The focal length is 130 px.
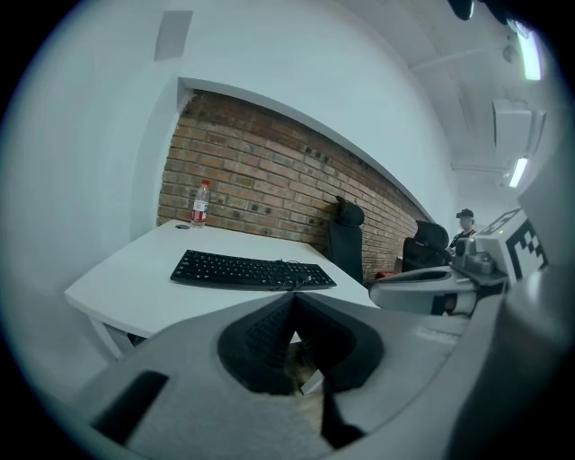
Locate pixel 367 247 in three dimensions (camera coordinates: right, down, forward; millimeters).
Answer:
(699, 178, 1140)

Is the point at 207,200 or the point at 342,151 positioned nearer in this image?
the point at 207,200

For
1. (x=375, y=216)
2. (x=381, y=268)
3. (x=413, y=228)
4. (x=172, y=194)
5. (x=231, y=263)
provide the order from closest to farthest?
(x=231, y=263), (x=172, y=194), (x=375, y=216), (x=381, y=268), (x=413, y=228)

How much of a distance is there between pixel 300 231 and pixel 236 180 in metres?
0.472

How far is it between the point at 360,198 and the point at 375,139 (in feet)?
1.429

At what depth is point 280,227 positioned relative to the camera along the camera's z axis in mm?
793

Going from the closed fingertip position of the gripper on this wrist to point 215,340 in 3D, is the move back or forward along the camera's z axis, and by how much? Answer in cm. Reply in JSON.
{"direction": "back", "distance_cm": 6.6}

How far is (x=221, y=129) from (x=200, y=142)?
0.120 metres

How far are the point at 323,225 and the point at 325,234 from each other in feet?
0.246

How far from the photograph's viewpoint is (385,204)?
1.116 meters

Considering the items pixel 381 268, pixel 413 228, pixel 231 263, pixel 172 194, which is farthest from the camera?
pixel 413 228

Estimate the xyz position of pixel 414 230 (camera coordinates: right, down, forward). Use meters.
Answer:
(1.756, 0.034, 1.530)

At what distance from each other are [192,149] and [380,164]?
1.137 m

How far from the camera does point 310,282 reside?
0.372 metres

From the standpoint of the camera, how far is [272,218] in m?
0.762

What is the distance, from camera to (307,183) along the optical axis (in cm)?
78.8

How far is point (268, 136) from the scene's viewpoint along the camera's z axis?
640 millimetres

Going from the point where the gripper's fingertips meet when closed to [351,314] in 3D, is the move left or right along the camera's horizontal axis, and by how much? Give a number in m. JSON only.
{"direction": "right", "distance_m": 0.025}

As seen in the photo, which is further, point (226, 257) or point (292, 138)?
point (292, 138)

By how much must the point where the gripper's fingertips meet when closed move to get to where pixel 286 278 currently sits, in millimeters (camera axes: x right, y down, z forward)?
(-19, 86, 247)

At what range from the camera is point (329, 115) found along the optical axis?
57.7cm

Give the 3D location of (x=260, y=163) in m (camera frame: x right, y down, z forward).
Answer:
(-0.158, -0.337, 0.666)

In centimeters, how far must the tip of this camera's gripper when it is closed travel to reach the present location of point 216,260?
30.2

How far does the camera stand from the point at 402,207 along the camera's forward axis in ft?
4.108

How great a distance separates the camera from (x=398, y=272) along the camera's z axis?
57.75 inches

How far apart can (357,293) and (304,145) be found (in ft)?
2.573

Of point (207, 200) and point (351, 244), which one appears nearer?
point (207, 200)
